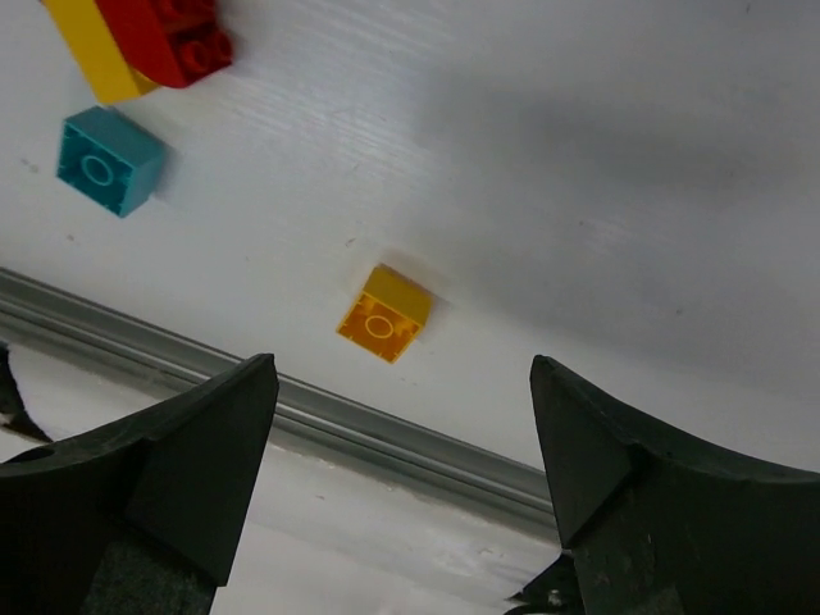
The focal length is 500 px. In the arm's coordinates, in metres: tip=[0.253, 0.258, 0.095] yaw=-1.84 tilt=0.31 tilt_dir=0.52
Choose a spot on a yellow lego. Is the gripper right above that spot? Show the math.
Yellow lego: pixel (388, 314)
Where the gripper would land: (452, 232)
Offset right in the image ≈ -0.024 m
Offset up in the image ≈ -0.036 m
Image right, in the arm's axes = (cos(yaw), sin(yaw)) = (cos(-1.84), sin(-1.84)) = (-0.266, -0.964)
Image up, in the arm's axes = (-sin(yaw), cos(yaw)) = (0.964, -0.266)
Move = offset right × image right + offset up × image up = -0.024 × (-0.266, -0.964) + (-0.036) × (0.964, -0.266) = (-0.028, 0.033) m
Target = tip + move = (0.253, 0.258) + (-0.028, 0.033) = (0.225, 0.291) m
Distance to move = √((-0.028)² + 0.033²) = 0.043 m
Lined up (within 0.02 m)? 0.043 ≥ 0.02, so no
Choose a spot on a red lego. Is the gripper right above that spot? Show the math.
Red lego: pixel (172, 41)
Where the gripper would land: (452, 232)
Offset right in the image ≈ -0.090 m
Offset up in the image ≈ 0.075 m
Image right, in the arm's axes = (cos(yaw), sin(yaw)) = (cos(-1.84), sin(-1.84)) = (-0.266, -0.964)
Image up, in the arm's axes = (-sin(yaw), cos(yaw)) = (0.964, -0.266)
Move = offset right × image right + offset up × image up = -0.090 × (-0.266, -0.964) + 0.075 × (0.964, -0.266) = (0.096, 0.067) m
Target = tip + move = (0.253, 0.258) + (0.096, 0.067) = (0.349, 0.325) m
Distance to move = √(0.096² + 0.067²) = 0.117 m
Lined up (within 0.02 m)? 0.117 ≥ 0.02, so no
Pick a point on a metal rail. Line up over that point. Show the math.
Metal rail: pixel (44, 317)
Where the gripper would land: (452, 232)
Offset right in the image ≈ -0.263 m
Offset up in the image ≈ -0.095 m
Image right, in the arm's axes = (cos(yaw), sin(yaw)) = (cos(-1.84), sin(-1.84)) = (-0.266, -0.964)
Image up, in the arm's axes = (-sin(yaw), cos(yaw)) = (0.964, -0.266)
Move = offset right × image right + offset up × image up = -0.263 × (-0.266, -0.964) + (-0.095) × (0.964, -0.266) = (-0.022, 0.279) m
Target = tip + move = (0.253, 0.258) + (-0.022, 0.279) = (0.231, 0.537) m
Distance to move = √((-0.022)² + 0.279²) = 0.280 m
Lined up already (within 0.02 m)? 0.280 ≥ 0.02, so no
